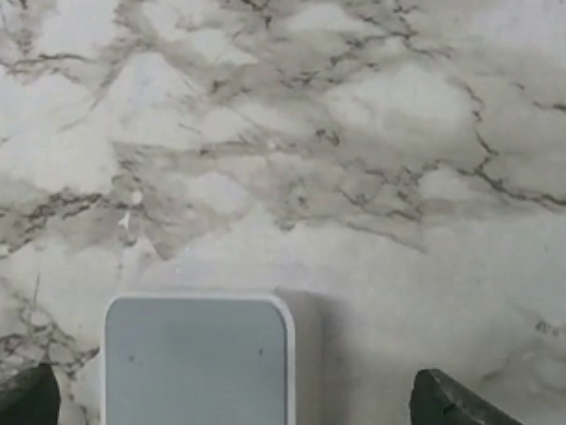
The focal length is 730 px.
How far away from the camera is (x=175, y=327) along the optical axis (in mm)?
220

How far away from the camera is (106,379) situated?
230 millimetres

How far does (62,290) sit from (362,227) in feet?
0.39

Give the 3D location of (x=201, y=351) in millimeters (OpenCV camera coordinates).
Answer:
(-25, 42, 216)

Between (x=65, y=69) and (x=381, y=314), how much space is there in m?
0.15

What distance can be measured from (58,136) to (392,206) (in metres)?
0.13

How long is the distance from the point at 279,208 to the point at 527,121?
0.08 metres

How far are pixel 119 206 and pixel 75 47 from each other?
6.3 cm

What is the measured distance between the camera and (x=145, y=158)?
25.6 centimetres

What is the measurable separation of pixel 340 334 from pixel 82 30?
0.480 ft

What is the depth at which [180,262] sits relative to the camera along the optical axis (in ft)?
0.81

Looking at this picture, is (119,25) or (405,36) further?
(119,25)

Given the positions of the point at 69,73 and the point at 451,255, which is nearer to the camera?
the point at 451,255

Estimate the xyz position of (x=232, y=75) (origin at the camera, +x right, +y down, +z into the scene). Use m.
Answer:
(-0.017, -0.044, 0.244)

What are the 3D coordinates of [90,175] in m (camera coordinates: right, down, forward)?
(-0.070, -0.013, 0.266)

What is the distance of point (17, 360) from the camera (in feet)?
0.90

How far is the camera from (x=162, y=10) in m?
0.26

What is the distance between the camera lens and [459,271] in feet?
0.69

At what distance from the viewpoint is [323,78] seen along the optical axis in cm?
23.0

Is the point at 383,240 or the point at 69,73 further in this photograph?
the point at 69,73

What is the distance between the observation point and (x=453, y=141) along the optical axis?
0.696 feet
